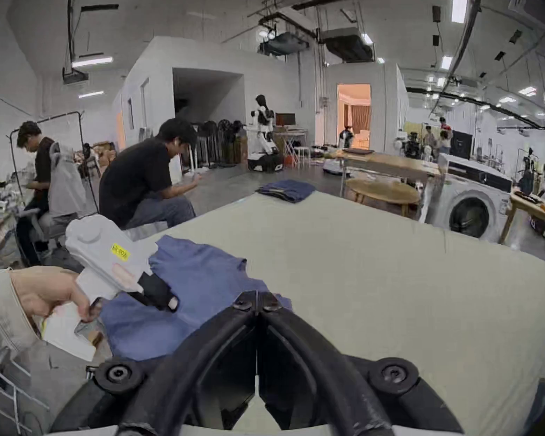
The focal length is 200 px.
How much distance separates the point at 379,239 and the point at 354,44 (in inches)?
214.66

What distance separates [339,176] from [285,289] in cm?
369.9

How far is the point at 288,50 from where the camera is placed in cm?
458.3

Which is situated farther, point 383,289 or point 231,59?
point 231,59

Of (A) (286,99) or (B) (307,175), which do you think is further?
(A) (286,99)

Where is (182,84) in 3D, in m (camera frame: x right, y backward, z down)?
(-2.380, -4.163, -3.594)

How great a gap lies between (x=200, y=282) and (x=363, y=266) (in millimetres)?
481

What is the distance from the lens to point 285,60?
513.5cm

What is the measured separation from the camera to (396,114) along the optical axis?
15.066 ft

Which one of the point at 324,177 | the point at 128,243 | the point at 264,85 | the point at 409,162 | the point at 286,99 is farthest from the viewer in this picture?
the point at 286,99

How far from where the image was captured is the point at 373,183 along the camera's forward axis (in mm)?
1807

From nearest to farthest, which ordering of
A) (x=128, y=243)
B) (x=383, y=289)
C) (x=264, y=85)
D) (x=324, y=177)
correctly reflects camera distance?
(x=128, y=243)
(x=383, y=289)
(x=324, y=177)
(x=264, y=85)

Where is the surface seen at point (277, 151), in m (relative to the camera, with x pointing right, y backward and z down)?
(0.110, -3.839, -1.321)

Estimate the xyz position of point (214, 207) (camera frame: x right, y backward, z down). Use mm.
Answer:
(-718, -2402, -128)

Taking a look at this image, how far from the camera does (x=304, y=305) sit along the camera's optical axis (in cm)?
45.4

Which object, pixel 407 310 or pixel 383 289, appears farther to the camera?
pixel 383 289

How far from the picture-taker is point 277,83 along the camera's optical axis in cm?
497.3

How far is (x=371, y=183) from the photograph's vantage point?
1831mm

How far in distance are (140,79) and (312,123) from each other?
495.3 centimetres

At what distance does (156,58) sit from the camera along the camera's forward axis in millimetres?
2549

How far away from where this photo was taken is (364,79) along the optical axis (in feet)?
15.41

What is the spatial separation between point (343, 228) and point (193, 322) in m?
0.64

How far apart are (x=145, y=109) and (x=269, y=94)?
11.043 ft
